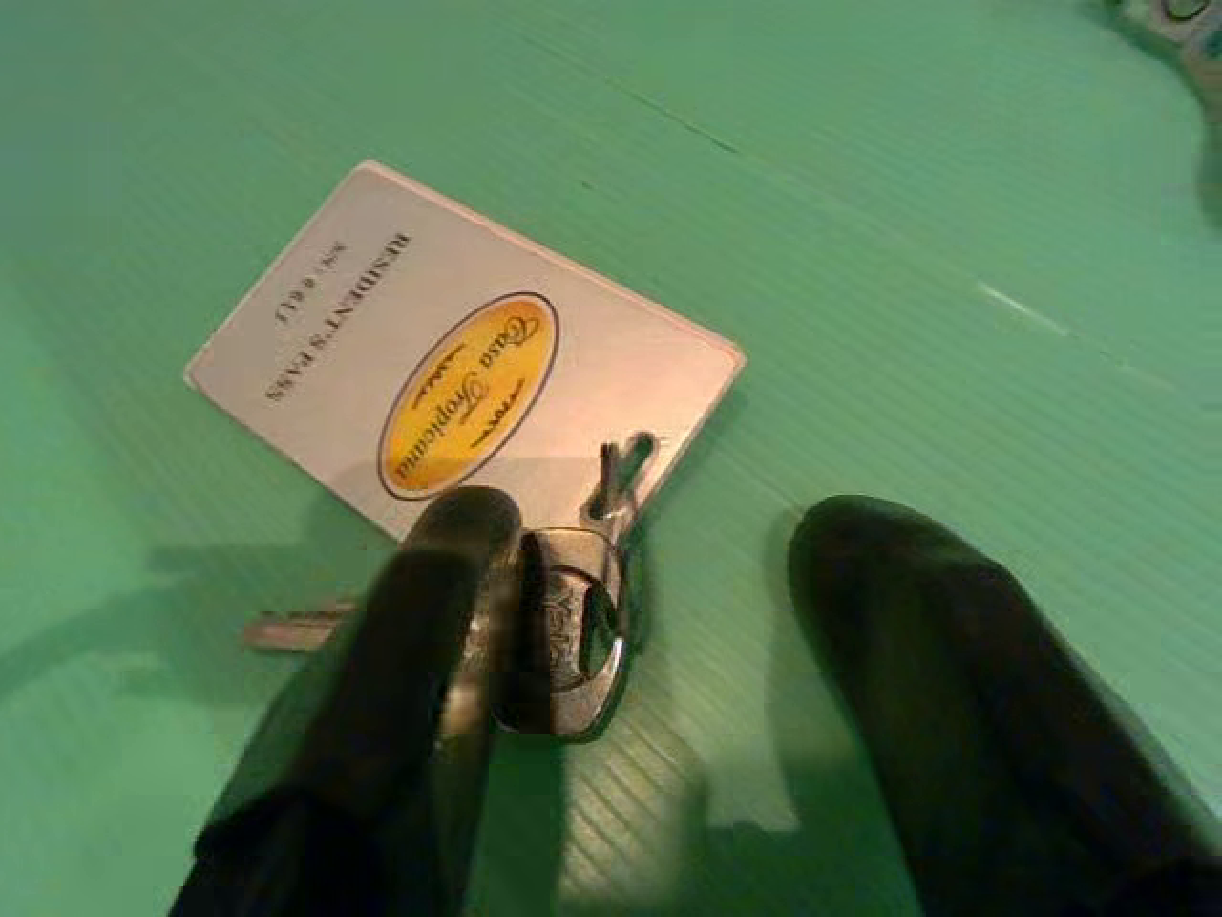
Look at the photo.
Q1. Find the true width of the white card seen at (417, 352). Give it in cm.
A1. 5.5 cm

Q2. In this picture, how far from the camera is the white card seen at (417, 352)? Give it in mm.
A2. 132 mm

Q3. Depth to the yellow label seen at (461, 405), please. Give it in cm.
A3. 12.6 cm

